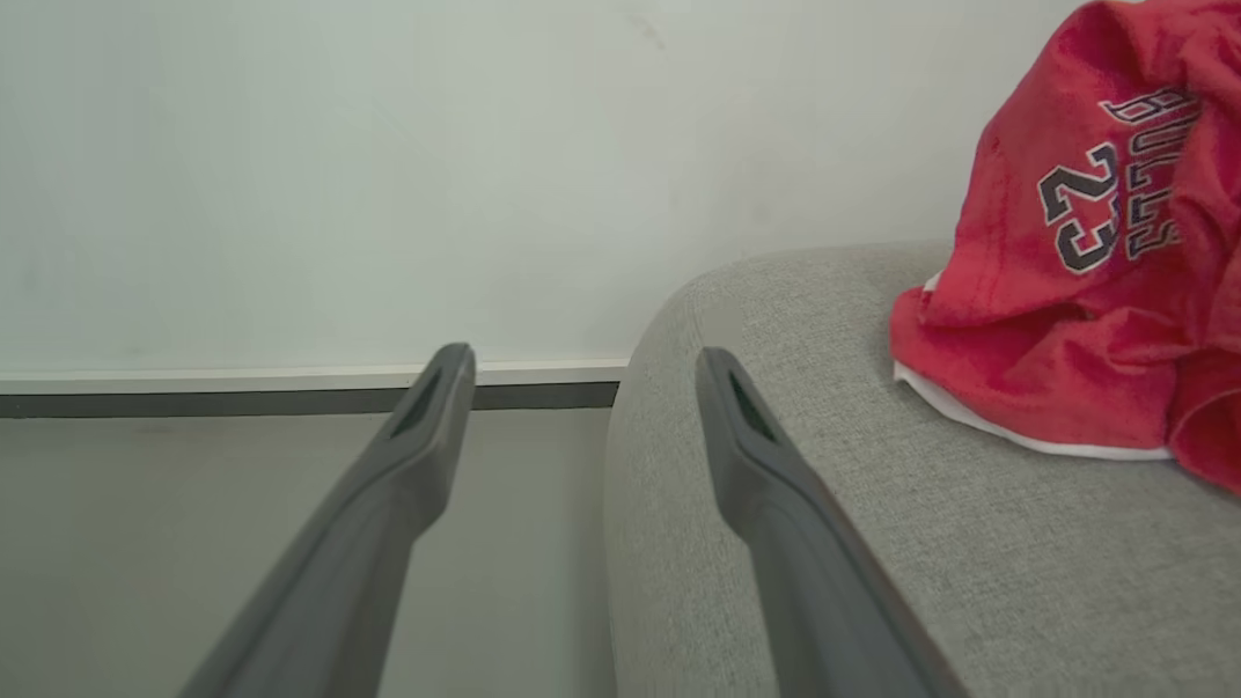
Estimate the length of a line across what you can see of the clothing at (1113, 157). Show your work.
Actual span ≈ 13.9 cm
Edges: (1113, 1), (1113, 447)
Span in pixels = 447 − 1 = 446 px
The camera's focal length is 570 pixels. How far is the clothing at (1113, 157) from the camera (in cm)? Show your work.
Depth = focal length × actual span / span in pixels = 570 × 13.9 / 446 = 17.8 cm
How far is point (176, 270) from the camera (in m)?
0.566
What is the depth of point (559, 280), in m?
0.596
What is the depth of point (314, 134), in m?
0.499
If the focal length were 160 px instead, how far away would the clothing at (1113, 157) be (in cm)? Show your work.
Depth = focal length × actual span / span in pixels = 160 × 13.9 / 446 = 5.0 cm
